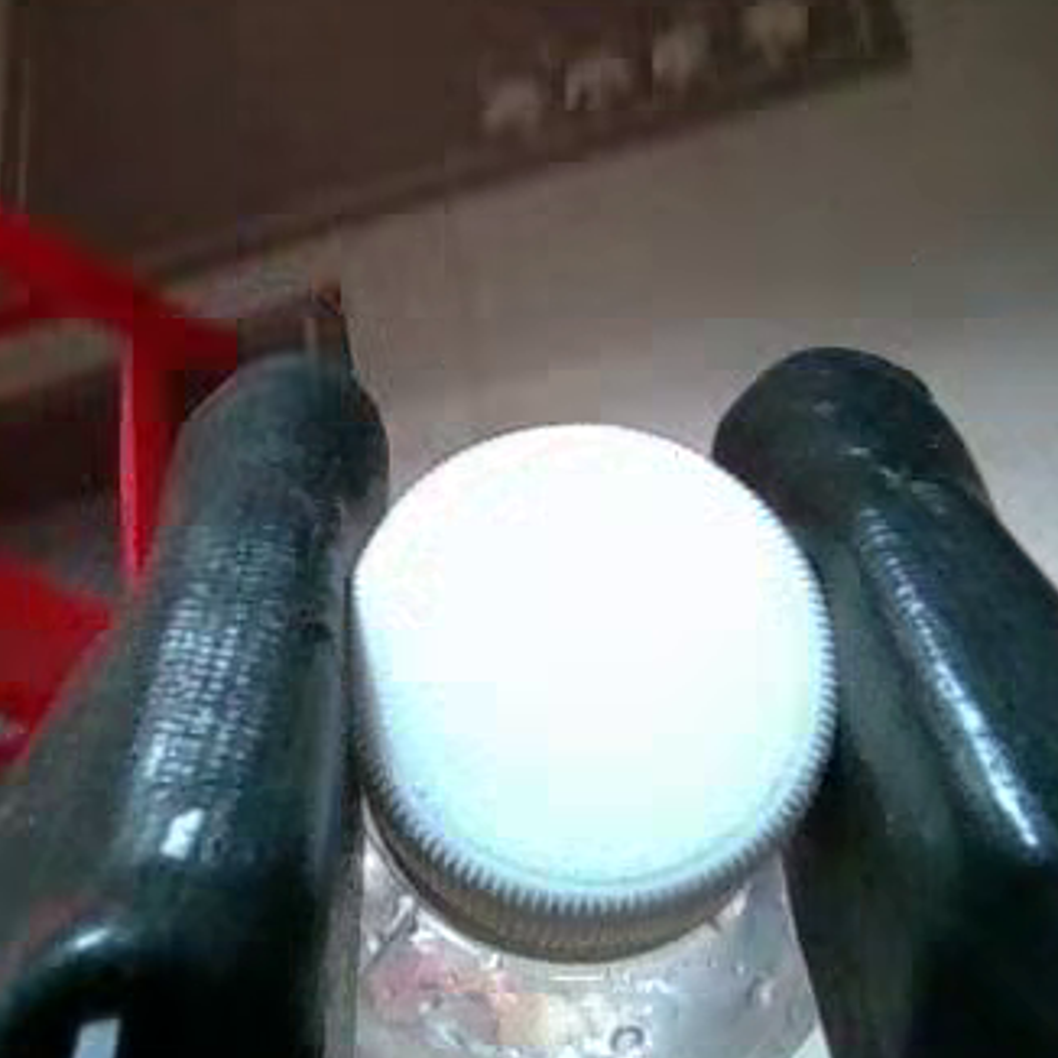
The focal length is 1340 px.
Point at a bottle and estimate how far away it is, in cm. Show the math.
Pixel: (592, 627)
Endpoints: (368, 787), (812, 787)
Size in the image = 812 - 368 = 444 px
Physical size ~ 2.3 cm
Depth = focal length * physical size / size in the image = 1340 * 2.3 / 444 = 6.9 cm
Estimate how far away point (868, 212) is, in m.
0.88
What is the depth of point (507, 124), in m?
1.01
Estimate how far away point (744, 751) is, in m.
0.07
